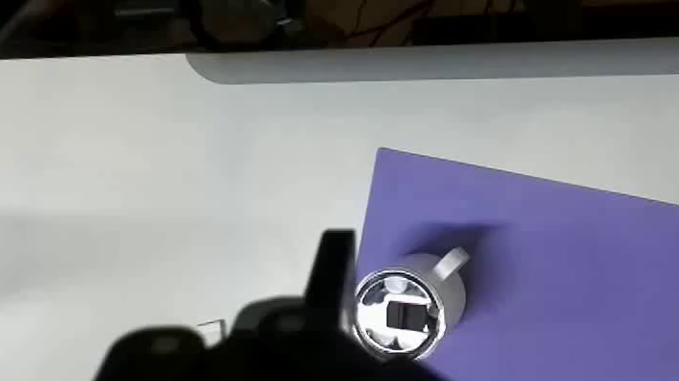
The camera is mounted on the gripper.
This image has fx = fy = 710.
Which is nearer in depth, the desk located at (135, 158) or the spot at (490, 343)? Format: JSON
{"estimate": "spot at (490, 343)"}

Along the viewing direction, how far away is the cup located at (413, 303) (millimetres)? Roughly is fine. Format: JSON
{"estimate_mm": 603}

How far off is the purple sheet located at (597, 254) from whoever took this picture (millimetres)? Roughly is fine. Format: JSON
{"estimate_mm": 637}

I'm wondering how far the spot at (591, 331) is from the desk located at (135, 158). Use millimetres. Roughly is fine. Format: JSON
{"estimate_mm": 519}

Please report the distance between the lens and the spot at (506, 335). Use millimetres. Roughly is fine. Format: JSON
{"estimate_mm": 672}

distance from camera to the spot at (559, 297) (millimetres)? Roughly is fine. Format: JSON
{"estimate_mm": 652}

